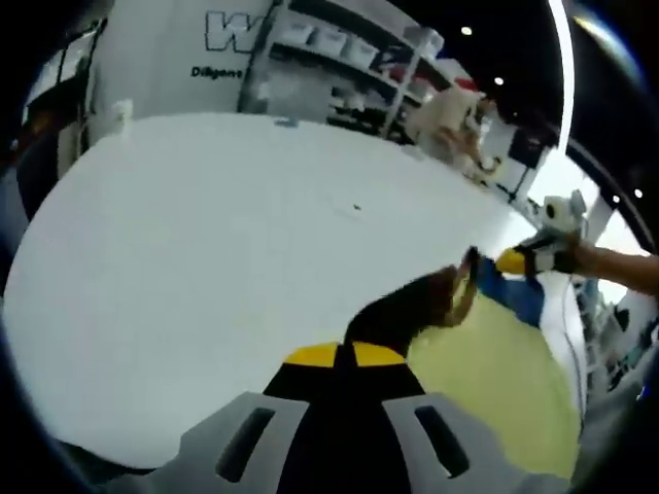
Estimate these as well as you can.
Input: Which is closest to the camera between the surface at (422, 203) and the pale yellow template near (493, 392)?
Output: the pale yellow template near (493, 392)
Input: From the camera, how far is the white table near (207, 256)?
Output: 15.8 centimeters
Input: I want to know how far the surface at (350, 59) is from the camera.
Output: 147.1 centimeters
